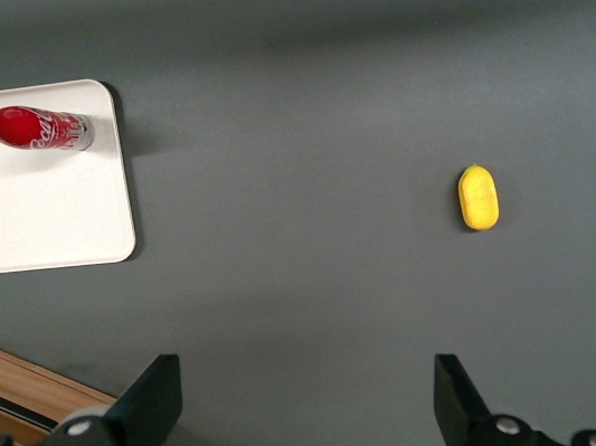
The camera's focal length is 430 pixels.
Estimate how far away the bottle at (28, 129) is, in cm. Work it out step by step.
Actual size ≈ 4.9 cm
Edge pixels: (26, 149), (32, 109)
Apparent size = √((32 - 26)² + (149 - 109)²) = 40 px
Depth = focal length · actual size / apparent size = 430 · 4.9 / 40 = 52.7 cm
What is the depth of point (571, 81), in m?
0.567
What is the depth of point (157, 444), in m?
0.122
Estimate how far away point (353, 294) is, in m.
0.626
